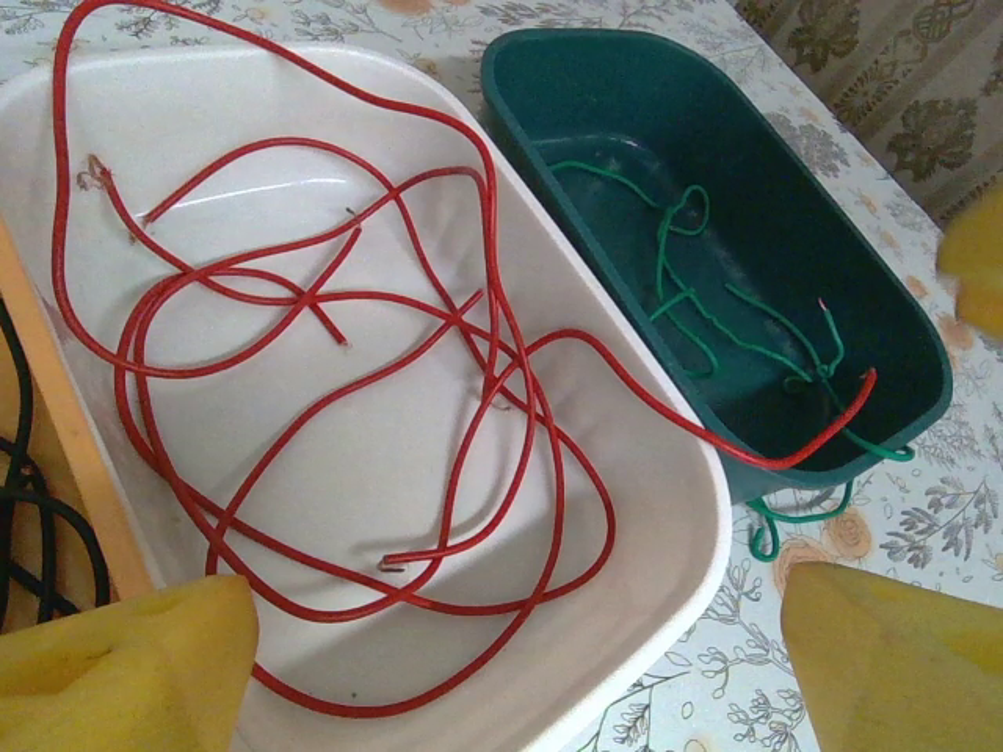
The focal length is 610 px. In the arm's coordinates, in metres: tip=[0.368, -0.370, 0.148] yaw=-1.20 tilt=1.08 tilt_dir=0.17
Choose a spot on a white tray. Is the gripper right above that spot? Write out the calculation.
White tray: pixel (353, 494)
Spot straight below the gripper: (380, 691)
Error right in the image ≈ -0.018 m
Error up in the image ≈ 0.063 m
Image right, in the arm's axes = (cos(yaw), sin(yaw)) = (cos(-1.20), sin(-1.20)) = (0.362, -0.932)
Image up, in the arm's axes = (-sin(yaw), cos(yaw)) = (0.932, 0.362)
Move = error right * image right + error up * image up = -0.018 * (0.362, -0.932) + 0.063 * (0.932, 0.362) = (0.052, 0.040) m
Goal = tip + move = (0.368, -0.370) + (0.052, 0.040) = (0.420, -0.330) m
Length of the move = sqrt(0.052^2 + 0.040^2) = 0.066 m
Lined up (within 0.02 m)? 0.066 >= 0.02, so no
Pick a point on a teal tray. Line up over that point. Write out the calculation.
Teal tray: pixel (624, 102)
Spot straight below the gripper: (380, 691)
Error right in the image ≈ 0.098 m
Error up in the image ≈ 0.303 m
Image right, in the arm's axes = (cos(yaw), sin(yaw)) = (cos(-1.20), sin(-1.20)) = (0.362, -0.932)
Image up, in the arm's axes = (-sin(yaw), cos(yaw)) = (0.932, 0.362)
Move = error right * image right + error up * image up = 0.098 * (0.362, -0.932) + 0.303 * (0.932, 0.362) = (0.318, 0.018) m
Goal = tip + move = (0.368, -0.370) + (0.318, 0.018) = (0.686, -0.352) m
Length of the move = sqrt(0.318^2 + 0.018^2) = 0.319 m
Already lined up (within 0.02 m)? 0.319 >= 0.02, so no
